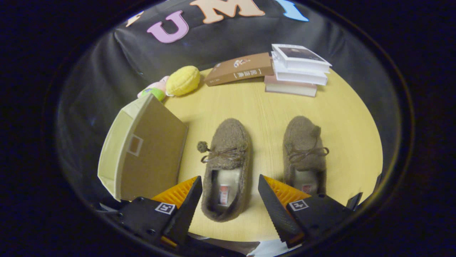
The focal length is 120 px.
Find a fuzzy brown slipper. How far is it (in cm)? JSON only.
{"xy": [227, 160], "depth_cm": 17.2}
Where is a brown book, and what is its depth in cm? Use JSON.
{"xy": [250, 66], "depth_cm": 34.3}
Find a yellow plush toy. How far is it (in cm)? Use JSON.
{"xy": [182, 82], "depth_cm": 39.0}
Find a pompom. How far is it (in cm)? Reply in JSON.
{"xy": [201, 146], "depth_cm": 18.3}
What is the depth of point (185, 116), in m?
0.379
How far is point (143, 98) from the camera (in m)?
0.215
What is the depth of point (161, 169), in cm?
22.5
